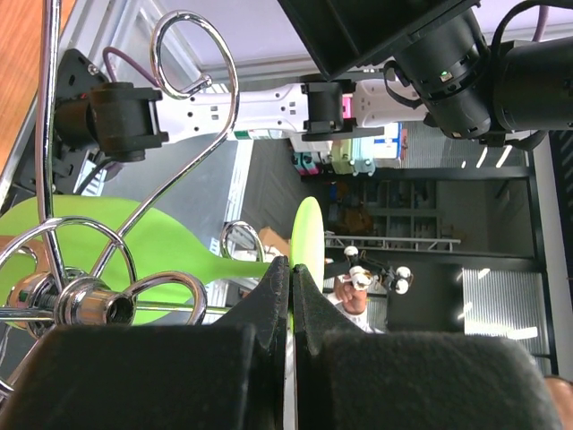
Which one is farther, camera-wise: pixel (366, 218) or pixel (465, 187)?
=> pixel (366, 218)
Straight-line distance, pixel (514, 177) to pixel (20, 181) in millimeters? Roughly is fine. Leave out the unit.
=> 4484
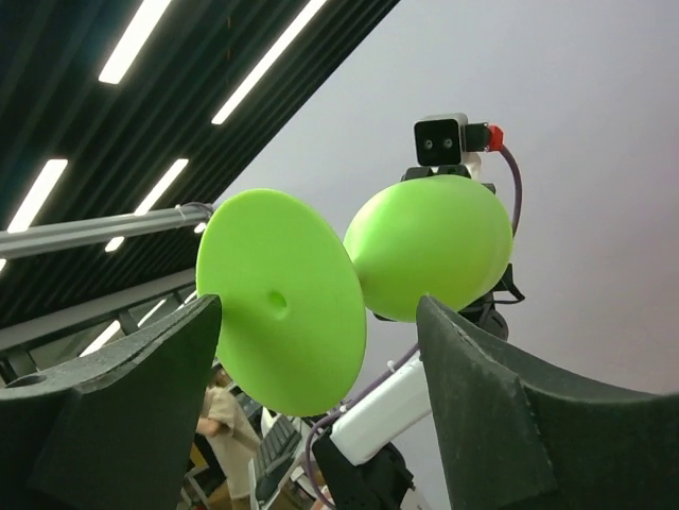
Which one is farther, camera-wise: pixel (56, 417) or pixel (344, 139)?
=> pixel (344, 139)
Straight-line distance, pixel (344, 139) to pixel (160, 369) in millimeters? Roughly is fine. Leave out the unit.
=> 716
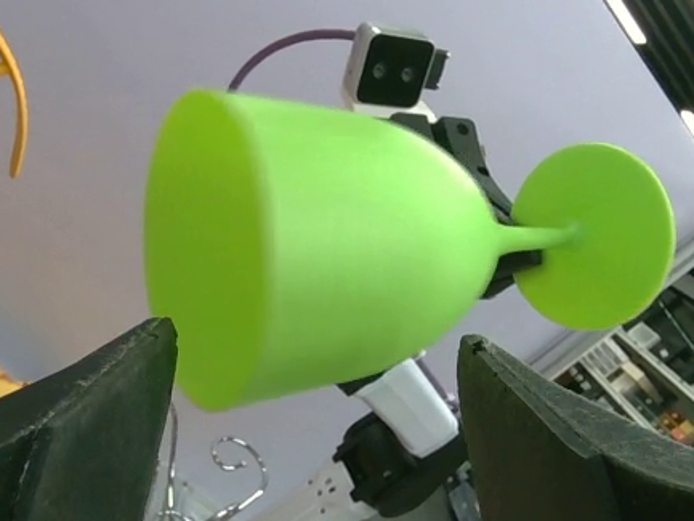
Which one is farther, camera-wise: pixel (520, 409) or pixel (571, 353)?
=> pixel (571, 353)
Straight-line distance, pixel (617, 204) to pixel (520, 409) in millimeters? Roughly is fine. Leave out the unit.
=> 158
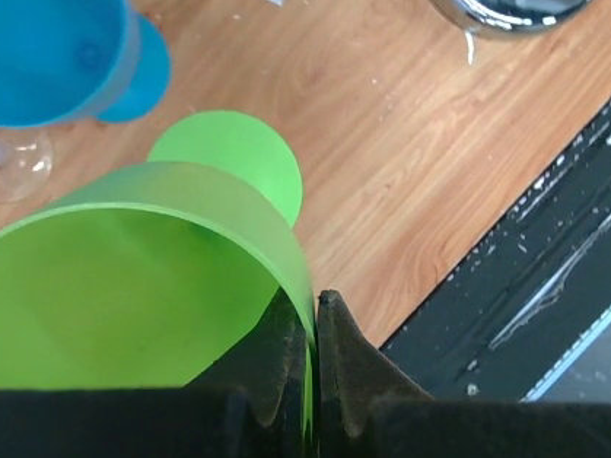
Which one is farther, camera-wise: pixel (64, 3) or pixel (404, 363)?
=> pixel (404, 363)
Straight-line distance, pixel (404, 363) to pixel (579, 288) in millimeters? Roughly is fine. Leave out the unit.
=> 150
